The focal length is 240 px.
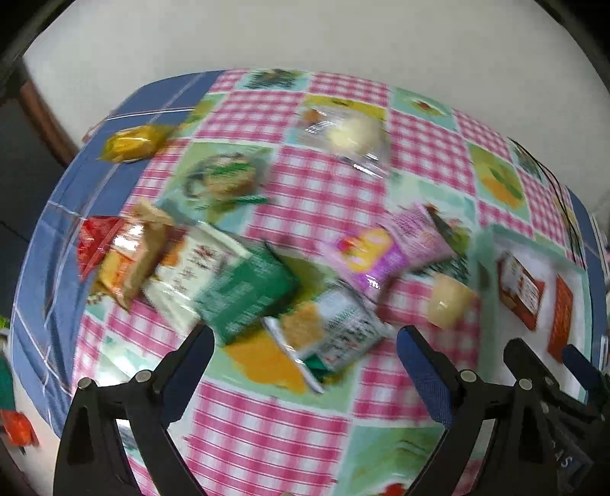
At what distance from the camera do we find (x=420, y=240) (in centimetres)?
16.7

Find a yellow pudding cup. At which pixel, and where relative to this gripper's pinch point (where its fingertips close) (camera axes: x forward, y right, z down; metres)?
[448,301], offset (0.026, 0.114, -0.004)

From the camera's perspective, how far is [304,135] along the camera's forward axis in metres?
0.250

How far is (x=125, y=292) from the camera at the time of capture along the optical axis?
0.158m

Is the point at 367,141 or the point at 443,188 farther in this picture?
the point at 443,188

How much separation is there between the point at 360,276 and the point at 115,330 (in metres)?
0.235

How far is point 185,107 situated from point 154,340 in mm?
353

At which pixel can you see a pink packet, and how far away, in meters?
(385, 248), 0.162 meters

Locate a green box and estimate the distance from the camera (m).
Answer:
(244,293), 0.161 m

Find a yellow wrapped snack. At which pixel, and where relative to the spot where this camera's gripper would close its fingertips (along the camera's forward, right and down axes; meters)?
[131,143], offset (0.087, -0.228, -0.192)

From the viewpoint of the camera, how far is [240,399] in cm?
15.6

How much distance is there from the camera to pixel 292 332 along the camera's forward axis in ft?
0.503

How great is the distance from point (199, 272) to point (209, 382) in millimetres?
89

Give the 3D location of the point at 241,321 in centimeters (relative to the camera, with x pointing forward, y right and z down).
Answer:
(15.5, -4.3, 4.1)

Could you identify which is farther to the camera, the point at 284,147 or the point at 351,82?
the point at 351,82

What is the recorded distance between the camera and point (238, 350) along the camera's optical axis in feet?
0.561

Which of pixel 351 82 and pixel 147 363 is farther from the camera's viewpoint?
pixel 351 82

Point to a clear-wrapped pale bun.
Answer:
[354, 133]

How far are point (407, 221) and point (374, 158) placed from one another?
7.2 cm

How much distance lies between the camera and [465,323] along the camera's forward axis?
17.8cm

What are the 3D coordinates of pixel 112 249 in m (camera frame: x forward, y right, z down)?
(0.166, -0.180, -0.012)

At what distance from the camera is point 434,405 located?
64 millimetres
